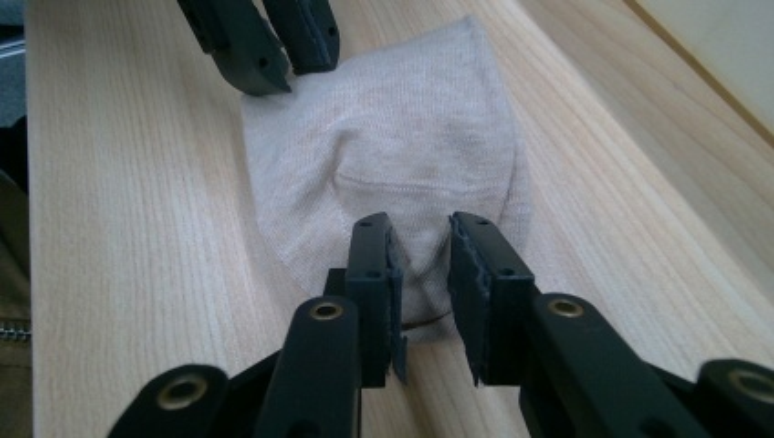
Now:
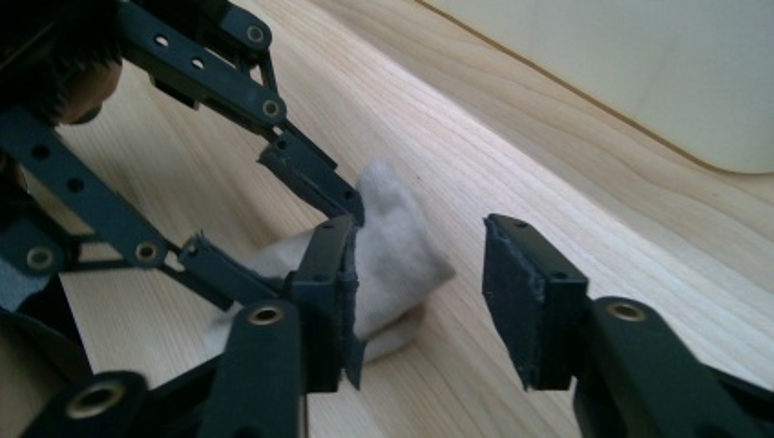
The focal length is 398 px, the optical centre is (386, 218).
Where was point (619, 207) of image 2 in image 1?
[764, 272]
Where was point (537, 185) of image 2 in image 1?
[662, 209]
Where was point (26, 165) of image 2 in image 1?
moved
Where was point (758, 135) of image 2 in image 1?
out of view
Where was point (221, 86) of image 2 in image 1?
moved
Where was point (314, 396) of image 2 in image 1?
hidden
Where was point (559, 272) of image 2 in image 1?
on the gripper
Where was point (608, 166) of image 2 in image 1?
[760, 217]
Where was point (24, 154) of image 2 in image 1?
moved
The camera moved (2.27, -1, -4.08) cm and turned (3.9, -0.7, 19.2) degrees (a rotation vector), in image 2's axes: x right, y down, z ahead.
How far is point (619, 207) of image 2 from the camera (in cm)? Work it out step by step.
Match in image 1: (764, 272)
Lens distortion: small
With the camera's turn undone = (764, 272) rotated by (-3.9, 0.7, -19.2) degrees = (775, 170)
Shift in x = 775 - 619 = 156 px
Pixels from centre = 775 - 386 = 389 px
Depth = (focal length × move right - pixels from centre × move ahead) / shift = (398 × 2.27 - 389 × (-4.08)) / 156 = (903.46 - (-1587.12)) / 156 = 2490.58 / 156 = 16.0 cm
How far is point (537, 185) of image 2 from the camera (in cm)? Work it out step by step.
Match in image 1: (662, 209)
Lens distortion: small
With the camera's turn undone = (662, 209) rotated by (-3.9, 0.7, -19.2) degrees = (653, 144)
Shift in x = 653 - 537 = 116 px
Pixels from centre = 653 - 386 = 267 px
Depth = (focal length × move right - pixels from centre × move ahead) / shift = (398 × 2.27 - 267 × (-4.08)) / 116 = (903.46 - (-1089.36)) / 116 = 1992.82 / 116 = 17.2 cm
